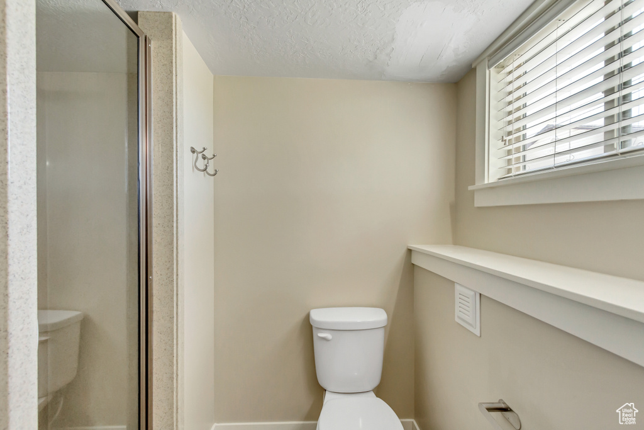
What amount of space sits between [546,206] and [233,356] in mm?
1687

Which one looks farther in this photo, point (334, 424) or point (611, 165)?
point (334, 424)

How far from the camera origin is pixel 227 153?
179cm

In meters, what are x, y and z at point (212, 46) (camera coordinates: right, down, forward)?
(-0.51, -0.78, 1.47)

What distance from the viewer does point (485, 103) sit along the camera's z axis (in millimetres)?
1541

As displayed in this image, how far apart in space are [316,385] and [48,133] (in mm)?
1695

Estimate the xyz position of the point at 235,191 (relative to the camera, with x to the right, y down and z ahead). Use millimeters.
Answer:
(-489, -135, 1794)

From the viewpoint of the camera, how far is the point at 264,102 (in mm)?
1806

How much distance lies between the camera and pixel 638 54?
819 millimetres

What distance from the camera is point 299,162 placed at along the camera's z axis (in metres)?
1.82

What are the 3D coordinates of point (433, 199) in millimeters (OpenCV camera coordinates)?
(653, -89, 1865)

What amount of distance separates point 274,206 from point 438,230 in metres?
0.97

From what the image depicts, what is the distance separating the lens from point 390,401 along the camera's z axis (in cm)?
185

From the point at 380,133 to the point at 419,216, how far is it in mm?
537

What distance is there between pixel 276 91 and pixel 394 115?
0.69 m

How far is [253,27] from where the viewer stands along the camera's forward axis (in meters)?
1.31

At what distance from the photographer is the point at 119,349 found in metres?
1.10

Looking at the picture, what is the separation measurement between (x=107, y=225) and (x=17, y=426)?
574mm

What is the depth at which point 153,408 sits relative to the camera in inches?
49.9

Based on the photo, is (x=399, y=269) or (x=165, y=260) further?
(x=399, y=269)

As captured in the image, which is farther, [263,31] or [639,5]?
[263,31]

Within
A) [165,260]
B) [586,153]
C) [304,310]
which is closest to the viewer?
[586,153]

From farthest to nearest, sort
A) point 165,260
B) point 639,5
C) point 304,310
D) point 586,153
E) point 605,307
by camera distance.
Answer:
point 304,310 > point 165,260 > point 586,153 > point 639,5 > point 605,307
